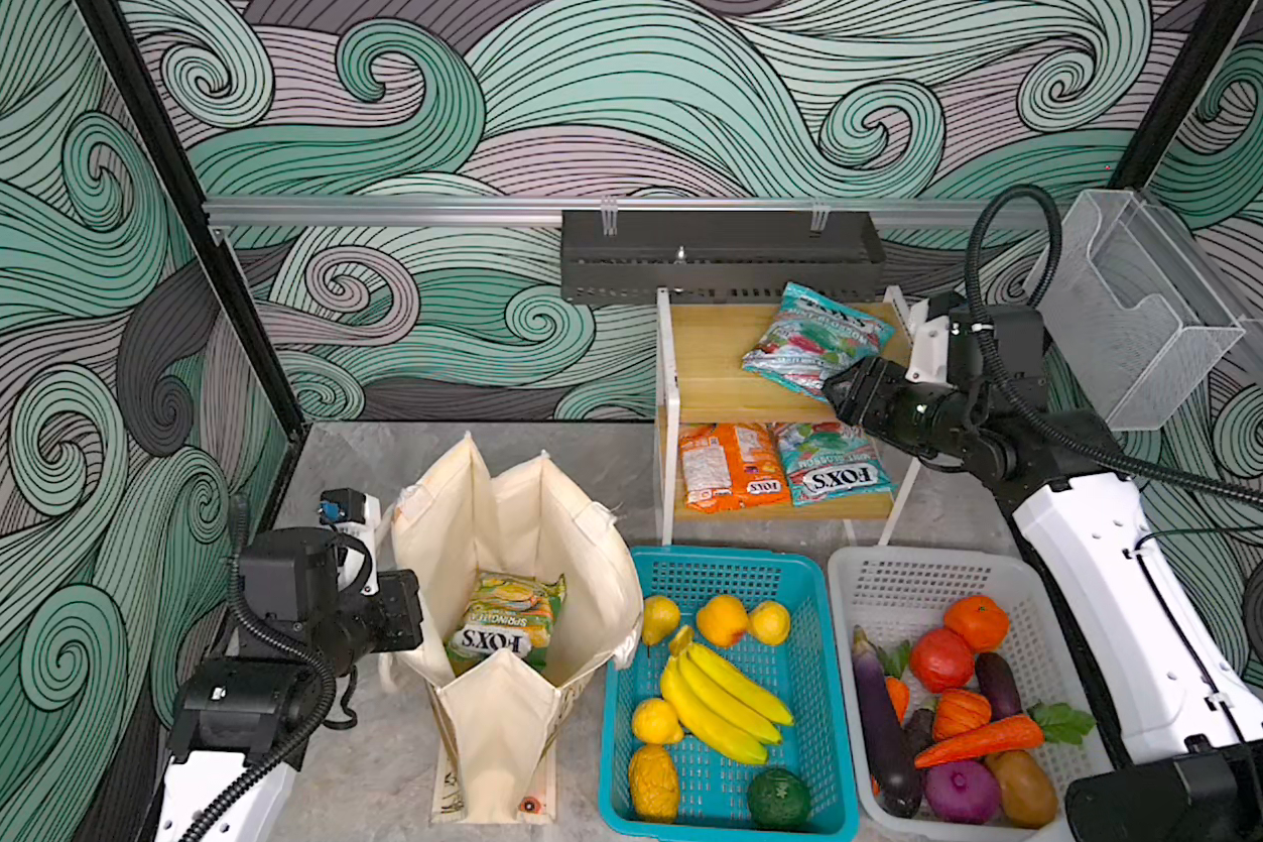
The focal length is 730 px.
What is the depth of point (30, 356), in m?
0.714
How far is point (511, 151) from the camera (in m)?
0.929
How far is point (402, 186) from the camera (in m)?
0.960
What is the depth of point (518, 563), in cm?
98.0
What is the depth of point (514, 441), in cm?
122.2
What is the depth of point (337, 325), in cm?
113.4
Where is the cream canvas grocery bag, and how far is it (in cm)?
(496, 729), 76.5 cm
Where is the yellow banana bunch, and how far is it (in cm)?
(724, 712), 87.8 cm
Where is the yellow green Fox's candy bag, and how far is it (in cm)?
(504, 611), 88.2 cm
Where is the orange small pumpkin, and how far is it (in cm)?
(956, 711), 84.2 cm
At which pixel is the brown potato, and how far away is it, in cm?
(1032, 802), 79.4 cm
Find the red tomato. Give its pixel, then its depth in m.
(941, 657), 0.889 m
